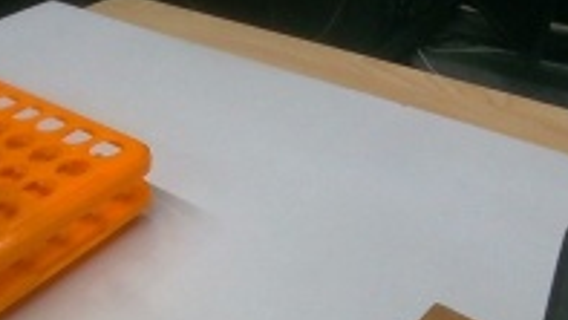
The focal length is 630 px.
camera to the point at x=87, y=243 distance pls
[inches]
I'd estimate 11.8 inches.
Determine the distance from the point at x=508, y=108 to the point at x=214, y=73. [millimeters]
Best guess: 221 millimeters.
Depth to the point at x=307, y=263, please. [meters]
0.317 meters.
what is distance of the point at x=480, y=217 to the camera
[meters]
Depth: 0.352 meters.
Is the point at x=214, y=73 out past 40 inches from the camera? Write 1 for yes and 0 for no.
0
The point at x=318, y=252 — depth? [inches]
It's about 12.8 inches away.
